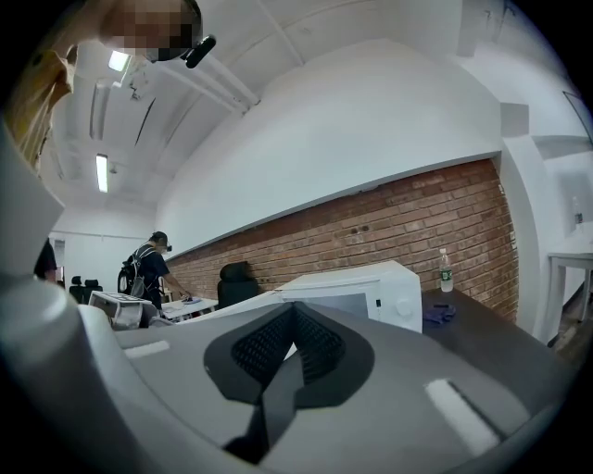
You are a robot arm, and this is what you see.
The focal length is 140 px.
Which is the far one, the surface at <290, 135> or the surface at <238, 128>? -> The surface at <238, 128>.
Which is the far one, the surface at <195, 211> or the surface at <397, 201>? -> The surface at <195, 211>.
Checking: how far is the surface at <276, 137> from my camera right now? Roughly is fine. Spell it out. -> One hundred centimetres.
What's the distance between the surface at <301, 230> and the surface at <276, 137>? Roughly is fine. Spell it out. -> Seventy-nine centimetres.
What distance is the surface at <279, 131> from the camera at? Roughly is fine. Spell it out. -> Ninety-nine centimetres.
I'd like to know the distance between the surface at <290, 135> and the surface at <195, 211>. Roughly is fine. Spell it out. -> One hundred forty-six centimetres.
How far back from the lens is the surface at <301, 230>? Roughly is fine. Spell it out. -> One hundred centimetres.
